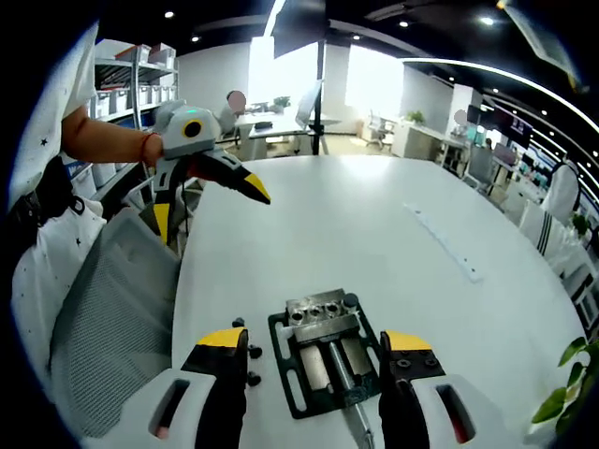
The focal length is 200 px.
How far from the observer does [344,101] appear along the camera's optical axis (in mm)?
3765

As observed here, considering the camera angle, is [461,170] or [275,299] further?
[461,170]

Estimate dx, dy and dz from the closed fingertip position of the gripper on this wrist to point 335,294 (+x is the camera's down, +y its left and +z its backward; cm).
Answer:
(1.2, -3.1, -12.5)

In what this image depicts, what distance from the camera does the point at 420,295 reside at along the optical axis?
11.70 inches

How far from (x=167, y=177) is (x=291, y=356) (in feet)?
0.91

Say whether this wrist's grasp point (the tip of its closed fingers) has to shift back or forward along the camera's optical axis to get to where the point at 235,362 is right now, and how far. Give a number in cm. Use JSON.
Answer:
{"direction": "back", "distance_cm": 5.6}

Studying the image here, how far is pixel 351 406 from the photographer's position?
0.468ft

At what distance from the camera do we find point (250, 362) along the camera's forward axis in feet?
0.69

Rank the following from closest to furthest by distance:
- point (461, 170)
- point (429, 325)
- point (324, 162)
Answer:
point (429, 325) < point (324, 162) < point (461, 170)

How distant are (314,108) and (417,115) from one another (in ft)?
12.42

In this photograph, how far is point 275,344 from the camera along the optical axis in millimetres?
231

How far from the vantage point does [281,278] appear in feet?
1.05

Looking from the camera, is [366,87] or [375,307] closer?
[375,307]

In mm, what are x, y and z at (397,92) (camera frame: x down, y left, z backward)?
(-3646, -2213, -3607)

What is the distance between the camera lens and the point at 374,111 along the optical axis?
3812mm

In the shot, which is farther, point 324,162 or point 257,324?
point 324,162

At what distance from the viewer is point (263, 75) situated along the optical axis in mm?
2937

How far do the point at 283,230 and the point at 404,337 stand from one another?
35.0 cm

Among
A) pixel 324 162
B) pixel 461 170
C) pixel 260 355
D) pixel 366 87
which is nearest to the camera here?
pixel 260 355

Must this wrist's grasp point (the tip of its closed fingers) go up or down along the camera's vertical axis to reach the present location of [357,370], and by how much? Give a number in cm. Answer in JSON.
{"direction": "down", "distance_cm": 8.9}

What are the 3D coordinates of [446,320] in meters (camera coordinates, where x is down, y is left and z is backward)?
(0.140, -0.234, -0.255)

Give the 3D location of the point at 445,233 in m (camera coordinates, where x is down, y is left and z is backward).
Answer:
(-0.012, -0.362, -0.438)

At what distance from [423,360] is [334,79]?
193.35 inches

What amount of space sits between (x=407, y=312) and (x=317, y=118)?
0.93 m

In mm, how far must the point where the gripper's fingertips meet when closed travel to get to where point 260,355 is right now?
147

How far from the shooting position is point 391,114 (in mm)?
4006

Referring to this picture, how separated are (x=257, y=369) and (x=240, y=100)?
352.8cm
